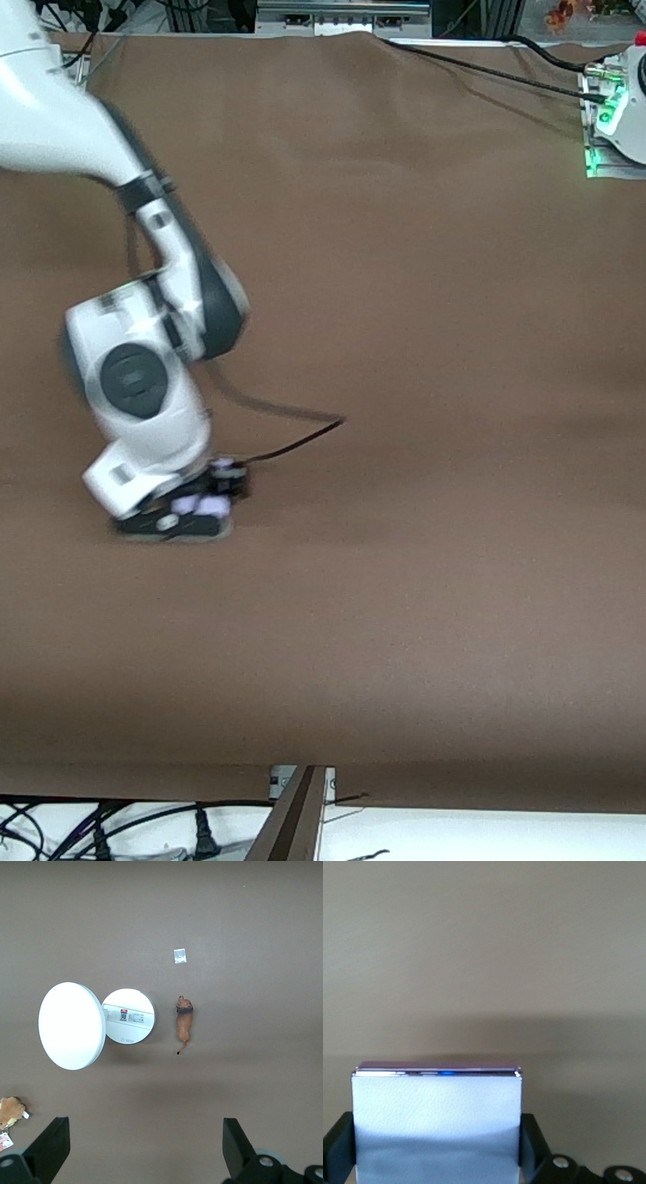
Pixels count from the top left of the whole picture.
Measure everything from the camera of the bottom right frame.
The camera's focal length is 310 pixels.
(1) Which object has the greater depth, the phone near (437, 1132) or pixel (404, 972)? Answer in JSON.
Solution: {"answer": "pixel (404, 972)"}
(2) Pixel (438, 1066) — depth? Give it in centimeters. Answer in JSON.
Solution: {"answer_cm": 14.0}
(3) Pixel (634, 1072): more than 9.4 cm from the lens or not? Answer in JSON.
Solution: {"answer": true}
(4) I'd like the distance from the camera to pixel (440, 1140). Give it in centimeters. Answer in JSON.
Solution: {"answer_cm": 13.9}
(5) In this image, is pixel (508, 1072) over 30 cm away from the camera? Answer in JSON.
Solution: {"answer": false}
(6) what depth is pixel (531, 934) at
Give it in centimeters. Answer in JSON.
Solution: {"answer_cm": 20.7}
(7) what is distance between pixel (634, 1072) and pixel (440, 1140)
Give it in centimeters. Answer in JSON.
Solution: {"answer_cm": 14.9}
